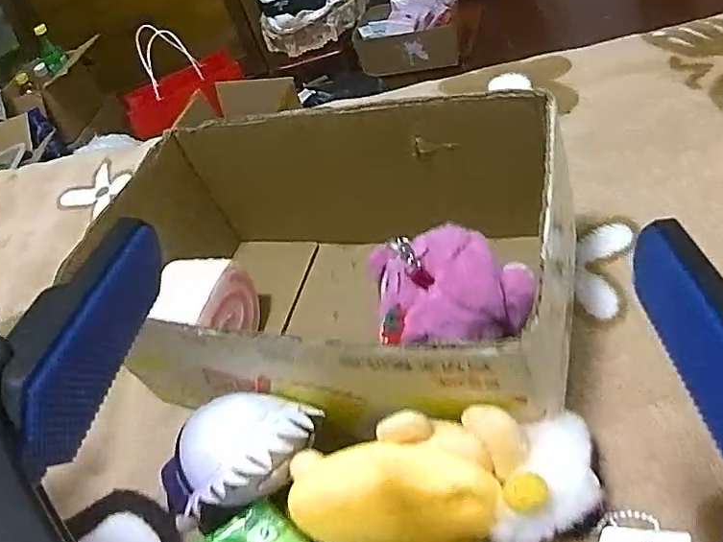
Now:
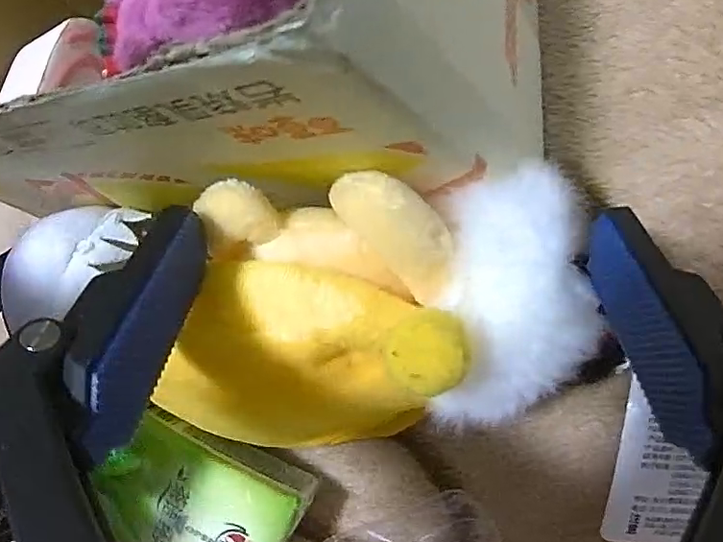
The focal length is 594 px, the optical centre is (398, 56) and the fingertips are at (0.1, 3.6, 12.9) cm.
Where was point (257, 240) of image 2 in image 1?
[422, 438]
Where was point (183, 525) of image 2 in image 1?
out of view
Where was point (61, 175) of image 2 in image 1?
[255, 375]
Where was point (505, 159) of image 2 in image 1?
[555, 410]
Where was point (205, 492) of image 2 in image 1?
out of view
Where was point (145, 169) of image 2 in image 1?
[345, 388]
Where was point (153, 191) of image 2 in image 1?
[331, 399]
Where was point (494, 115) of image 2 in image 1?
[555, 389]
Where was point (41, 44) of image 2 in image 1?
[205, 272]
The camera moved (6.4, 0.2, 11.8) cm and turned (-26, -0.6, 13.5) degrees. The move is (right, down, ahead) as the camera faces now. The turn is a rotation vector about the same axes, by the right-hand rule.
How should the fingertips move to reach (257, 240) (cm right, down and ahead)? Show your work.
Same point in image 1: (422, 438)
Lens distortion: too large to triangulate
Depth by eye ≈ 11.3 cm
Right of the camera ≈ -2.8 cm
Down from the camera ≈ 3.7 cm
From the fingertips = (right, down, depth) − fingertips = (-2.8, 3.7, 11.3) − (0.1, 3.6, 12.9) = (-2.9, 0.1, -1.6) cm
Would the fingertips close on that exact spot? maybe
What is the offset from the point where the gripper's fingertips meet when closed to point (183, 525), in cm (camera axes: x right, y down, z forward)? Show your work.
Same point in image 1: out of view, so can't triangulate
Depth by eye ≈ 12.0 cm
Right of the camera ≈ -6.1 cm
Down from the camera ≈ 13.2 cm
From the fingertips = (right, down, depth) − fingertips = (-6.1, 13.2, 12.0) − (0.1, 3.6, 12.9) = (-6.2, 9.6, -0.9) cm
Would the fingertips close on that exact spot? no
